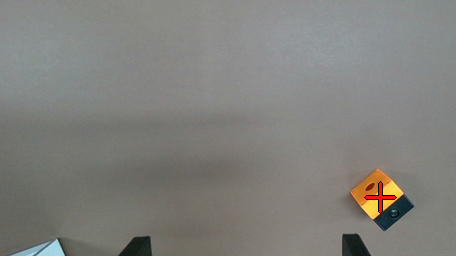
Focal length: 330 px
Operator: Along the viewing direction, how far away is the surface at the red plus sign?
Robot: It's about 55.3 cm away.
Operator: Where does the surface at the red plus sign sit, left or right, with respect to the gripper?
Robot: Looks like right.
